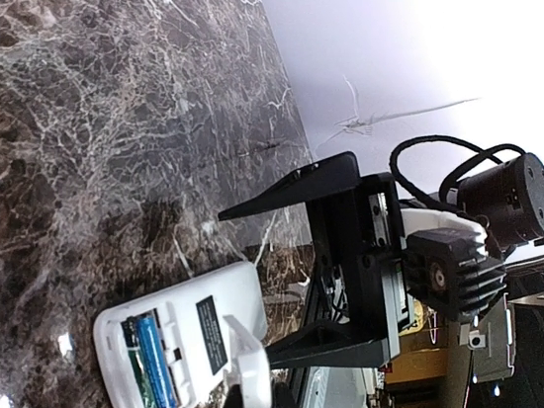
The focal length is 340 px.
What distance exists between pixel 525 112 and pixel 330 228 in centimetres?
61.6

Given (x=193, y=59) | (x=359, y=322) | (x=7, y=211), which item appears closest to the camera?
(x=7, y=211)

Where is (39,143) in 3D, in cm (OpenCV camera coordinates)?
(-8.2, -2.2, 10.0)

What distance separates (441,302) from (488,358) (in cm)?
86.6

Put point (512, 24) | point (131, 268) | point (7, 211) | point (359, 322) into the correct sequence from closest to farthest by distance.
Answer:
point (7, 211) < point (131, 268) < point (359, 322) < point (512, 24)

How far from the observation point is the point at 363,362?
186 mm

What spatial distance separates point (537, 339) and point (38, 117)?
16.801ft

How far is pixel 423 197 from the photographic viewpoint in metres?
0.239

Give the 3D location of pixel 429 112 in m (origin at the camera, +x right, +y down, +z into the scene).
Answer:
(0.315, -0.184, 0.613)

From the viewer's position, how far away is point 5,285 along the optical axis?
78 millimetres

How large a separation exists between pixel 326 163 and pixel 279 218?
0.589 ft

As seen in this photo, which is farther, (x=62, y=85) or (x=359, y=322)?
(x=359, y=322)

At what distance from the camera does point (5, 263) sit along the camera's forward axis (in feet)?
0.261

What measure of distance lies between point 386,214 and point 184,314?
0.130m

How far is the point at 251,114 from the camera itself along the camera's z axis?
0.338m

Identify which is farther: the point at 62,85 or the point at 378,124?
the point at 378,124

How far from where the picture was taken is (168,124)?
18.7cm

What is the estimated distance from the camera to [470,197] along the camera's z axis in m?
0.208

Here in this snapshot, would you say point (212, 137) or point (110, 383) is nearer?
point (110, 383)

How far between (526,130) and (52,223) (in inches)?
30.37

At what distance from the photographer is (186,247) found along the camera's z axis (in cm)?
18.1

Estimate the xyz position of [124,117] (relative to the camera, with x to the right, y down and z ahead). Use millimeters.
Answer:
(-71, -43, 150)

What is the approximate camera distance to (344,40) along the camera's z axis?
611 millimetres
